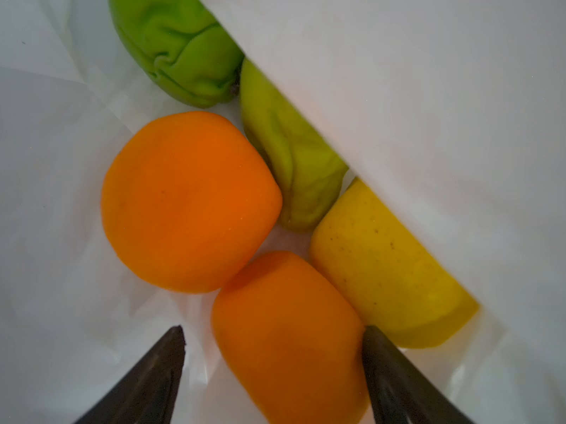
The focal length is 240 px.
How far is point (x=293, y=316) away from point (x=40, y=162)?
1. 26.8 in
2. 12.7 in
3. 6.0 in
3.
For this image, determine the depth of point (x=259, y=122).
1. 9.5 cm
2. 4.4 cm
1.
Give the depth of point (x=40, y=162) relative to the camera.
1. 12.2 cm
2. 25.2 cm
1.
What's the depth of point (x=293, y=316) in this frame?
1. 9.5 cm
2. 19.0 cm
1.
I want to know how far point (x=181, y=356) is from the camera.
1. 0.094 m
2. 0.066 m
1.
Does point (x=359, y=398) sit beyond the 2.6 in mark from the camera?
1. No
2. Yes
2.
